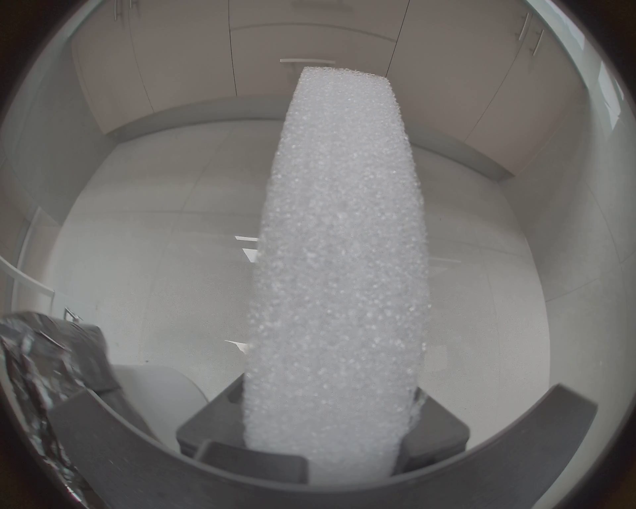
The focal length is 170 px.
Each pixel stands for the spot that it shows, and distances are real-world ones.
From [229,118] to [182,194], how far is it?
0.409 m

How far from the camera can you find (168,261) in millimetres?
282

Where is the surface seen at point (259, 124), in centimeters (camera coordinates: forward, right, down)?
(51.0, -20.7, -47.2)

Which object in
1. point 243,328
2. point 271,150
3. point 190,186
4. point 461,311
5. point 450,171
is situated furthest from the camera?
point 450,171

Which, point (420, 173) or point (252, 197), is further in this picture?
point (420, 173)

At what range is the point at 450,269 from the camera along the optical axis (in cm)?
34.3

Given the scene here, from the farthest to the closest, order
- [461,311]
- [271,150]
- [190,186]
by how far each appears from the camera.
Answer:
[271,150] > [190,186] > [461,311]

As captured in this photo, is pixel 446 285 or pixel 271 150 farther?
pixel 271 150

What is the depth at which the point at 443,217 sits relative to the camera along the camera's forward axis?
413 mm

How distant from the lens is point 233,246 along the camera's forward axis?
31.2 centimetres

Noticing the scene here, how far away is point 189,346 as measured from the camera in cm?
22.9

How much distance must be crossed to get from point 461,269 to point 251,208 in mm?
521

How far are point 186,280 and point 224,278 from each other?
8.1 centimetres

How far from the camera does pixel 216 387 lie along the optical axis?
0.688 feet

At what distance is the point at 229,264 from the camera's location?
0.974 ft

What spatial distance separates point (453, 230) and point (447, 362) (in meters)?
0.339

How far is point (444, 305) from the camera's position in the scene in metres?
0.305

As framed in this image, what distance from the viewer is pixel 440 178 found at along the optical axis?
496mm

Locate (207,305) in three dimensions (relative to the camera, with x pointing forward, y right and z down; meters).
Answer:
(0.262, -0.191, 0.086)

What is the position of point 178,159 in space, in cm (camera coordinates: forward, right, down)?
(40.9, -44.4, -30.8)

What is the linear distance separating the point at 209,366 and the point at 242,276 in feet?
0.540

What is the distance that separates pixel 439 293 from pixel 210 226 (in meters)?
0.508

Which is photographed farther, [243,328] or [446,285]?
[446,285]
